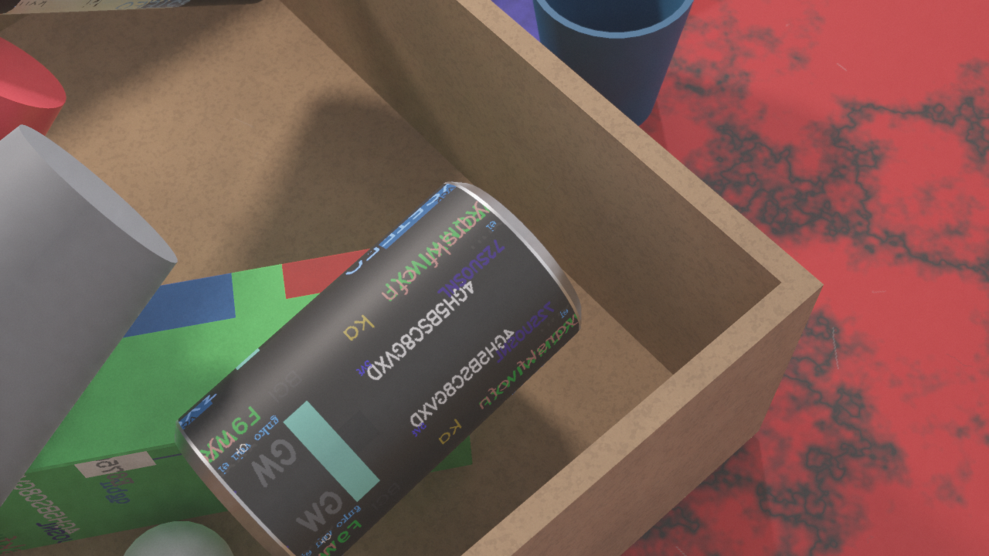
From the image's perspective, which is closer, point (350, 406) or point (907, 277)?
point (350, 406)

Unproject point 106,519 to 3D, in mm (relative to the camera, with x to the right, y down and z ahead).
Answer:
(-146, 91, 451)

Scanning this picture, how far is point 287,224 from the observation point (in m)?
0.533

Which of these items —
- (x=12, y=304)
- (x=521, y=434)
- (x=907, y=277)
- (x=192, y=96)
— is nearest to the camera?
(x=12, y=304)

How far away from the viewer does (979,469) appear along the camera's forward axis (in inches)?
18.72

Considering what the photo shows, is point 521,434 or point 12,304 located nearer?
point 12,304

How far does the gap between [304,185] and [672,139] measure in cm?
17.1

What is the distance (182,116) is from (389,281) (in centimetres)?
24.3

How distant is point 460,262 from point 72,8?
0.619ft

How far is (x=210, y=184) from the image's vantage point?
545 mm

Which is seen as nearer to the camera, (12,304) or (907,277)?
(12,304)

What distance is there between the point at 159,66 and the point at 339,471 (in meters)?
0.302

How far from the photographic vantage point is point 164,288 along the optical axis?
1.432ft

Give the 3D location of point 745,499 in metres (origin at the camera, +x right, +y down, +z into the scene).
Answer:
(0.099, 0.087, 0.472)

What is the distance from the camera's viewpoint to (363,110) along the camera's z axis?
0.564 meters

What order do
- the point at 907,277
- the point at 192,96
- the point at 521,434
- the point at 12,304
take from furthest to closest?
the point at 192,96, the point at 907,277, the point at 521,434, the point at 12,304

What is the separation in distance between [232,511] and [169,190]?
23.6 cm

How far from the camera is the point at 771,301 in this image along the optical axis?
0.377 m

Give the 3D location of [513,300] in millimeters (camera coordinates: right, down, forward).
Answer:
(6, 7, 364)

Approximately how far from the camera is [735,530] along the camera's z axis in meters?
0.465

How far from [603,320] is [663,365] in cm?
3.2

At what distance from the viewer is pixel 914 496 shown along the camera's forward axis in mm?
471

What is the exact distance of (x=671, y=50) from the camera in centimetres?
51.4
